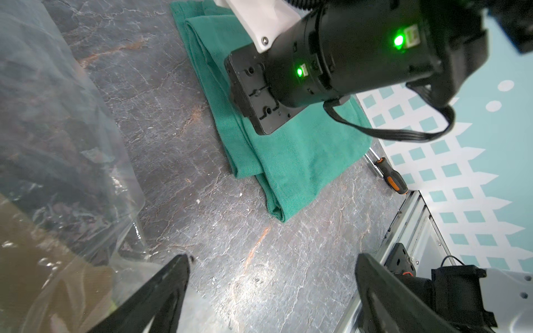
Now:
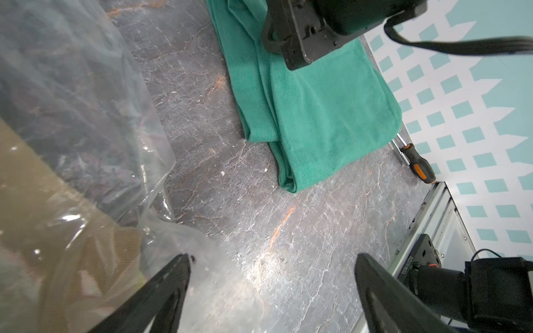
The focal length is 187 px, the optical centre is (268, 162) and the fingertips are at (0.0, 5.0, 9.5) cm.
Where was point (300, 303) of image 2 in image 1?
[275, 321]
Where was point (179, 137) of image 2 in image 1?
[155, 170]
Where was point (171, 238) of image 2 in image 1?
[140, 273]
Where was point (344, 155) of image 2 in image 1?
[323, 178]
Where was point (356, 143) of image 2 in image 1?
[334, 164]
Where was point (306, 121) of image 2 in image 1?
[286, 156]
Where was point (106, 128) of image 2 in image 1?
[77, 179]
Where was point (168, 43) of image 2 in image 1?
[145, 82]
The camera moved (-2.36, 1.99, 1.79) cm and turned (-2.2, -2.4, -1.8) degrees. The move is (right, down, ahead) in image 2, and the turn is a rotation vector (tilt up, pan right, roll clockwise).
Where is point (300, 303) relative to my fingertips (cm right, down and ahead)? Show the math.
Match in image 1: (275, 321)
Lens distortion: small
Without the rotation = (275, 321) rotated by (2.2, 2.4, 1.8) degrees = (278, 310)
Parallax in x = 278 − 300 = -22 px
Pixels from centre = 278 − 268 = 10 px
Depth = (focal length × move right − pixels from centre × move ahead) / parallax = (187 × (-2.36) − 10 × 1.79) / (-22) = (-441.32 − 17.9) / (-22) = -459.22 / (-22) = 20.9 cm
Right of the camera ≈ 3.6 cm
Down from the camera ≈ 14.8 cm
From the fingertips = (right, down, depth) − fingertips = (3.6, 14.8, 20.9) − (0.0, 5.0, 9.5) = (3.6, 9.8, 11.4) cm
Between the fingers? no
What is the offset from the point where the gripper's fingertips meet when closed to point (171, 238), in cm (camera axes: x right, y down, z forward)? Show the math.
Match in image 1: (140, 273)
Lens distortion: small, but non-square pixels can throw off triangulation
Depth by eye ≈ 16.1 cm
Right of the camera ≈ -8.4 cm
Down from the camera ≈ 6.2 cm
From the fingertips = (right, down, depth) − fingertips = (-8.4, 6.2, 16.1) − (0.0, 5.0, 9.5) = (-8.4, 1.2, 6.6) cm
Between the fingers? no
